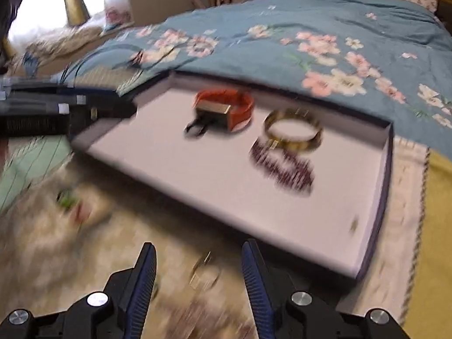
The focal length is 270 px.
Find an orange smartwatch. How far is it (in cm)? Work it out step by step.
Position in the image: (226, 110)
Edges: (196, 113), (252, 111)
Apparent span = sqrt((252 - 196)**2 + (113 - 111)**2) = 56 px
Real span ~ 5.9 cm
Depth = focal length * real span / apparent span = 270 * 5.9 / 56 = 28.4 cm
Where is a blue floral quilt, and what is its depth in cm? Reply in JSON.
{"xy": [382, 56], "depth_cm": 63.4}
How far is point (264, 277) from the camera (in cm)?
8.9
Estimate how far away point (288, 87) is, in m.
0.46
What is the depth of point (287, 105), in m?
0.28
